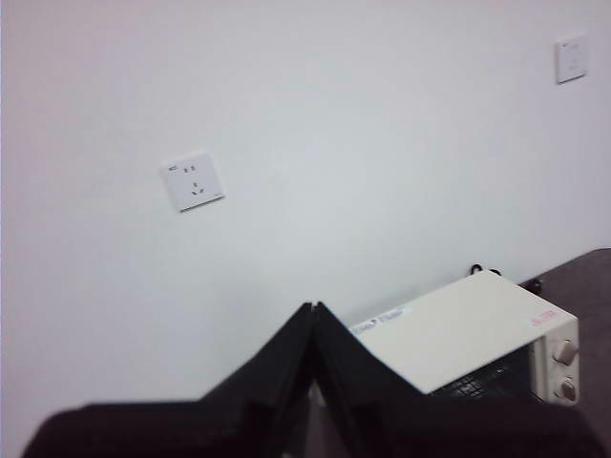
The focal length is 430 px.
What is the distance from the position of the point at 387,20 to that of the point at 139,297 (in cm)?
68.1

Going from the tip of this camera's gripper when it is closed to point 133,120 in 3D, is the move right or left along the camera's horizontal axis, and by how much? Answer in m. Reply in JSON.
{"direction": "left", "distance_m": 0.291}

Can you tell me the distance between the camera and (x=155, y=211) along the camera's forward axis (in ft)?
2.49

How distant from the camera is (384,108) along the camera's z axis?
84.7cm

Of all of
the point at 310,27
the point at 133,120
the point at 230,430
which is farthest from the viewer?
the point at 310,27

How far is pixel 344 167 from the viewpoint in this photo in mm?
856

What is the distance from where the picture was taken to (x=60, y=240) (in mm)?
726

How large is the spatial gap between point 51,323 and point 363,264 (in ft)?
1.98

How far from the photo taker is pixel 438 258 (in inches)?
39.76

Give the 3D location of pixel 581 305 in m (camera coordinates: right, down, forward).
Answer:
(0.609, 0.173, 0.987)

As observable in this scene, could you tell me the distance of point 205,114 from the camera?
2.415ft

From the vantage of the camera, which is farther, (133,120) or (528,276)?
(528,276)

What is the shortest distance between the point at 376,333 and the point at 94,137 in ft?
1.85

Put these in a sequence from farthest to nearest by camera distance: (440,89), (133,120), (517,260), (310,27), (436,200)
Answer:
1. (517,260)
2. (436,200)
3. (440,89)
4. (310,27)
5. (133,120)

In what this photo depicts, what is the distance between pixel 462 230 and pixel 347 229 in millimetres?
294

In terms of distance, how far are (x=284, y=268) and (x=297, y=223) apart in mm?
98

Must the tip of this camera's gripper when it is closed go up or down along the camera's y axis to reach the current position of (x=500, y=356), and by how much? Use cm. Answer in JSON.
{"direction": "down", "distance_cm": 15.4}

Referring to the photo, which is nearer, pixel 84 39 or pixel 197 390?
pixel 84 39

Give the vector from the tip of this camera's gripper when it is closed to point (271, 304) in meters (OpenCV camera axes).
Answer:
(-0.086, 0.127, 0.777)

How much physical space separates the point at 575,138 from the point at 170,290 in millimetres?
972

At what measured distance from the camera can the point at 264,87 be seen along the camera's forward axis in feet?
2.48

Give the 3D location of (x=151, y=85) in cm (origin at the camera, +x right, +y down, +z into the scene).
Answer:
(-25.8, -23.1, 69.7)

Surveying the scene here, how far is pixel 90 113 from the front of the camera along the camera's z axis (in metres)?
0.68

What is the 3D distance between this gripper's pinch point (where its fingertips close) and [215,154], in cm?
68.1

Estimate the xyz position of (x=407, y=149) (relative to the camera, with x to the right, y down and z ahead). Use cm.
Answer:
(19.4, -16.5, 89.1)

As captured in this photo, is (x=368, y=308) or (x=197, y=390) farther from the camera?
(x=368, y=308)

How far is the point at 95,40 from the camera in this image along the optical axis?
656 mm
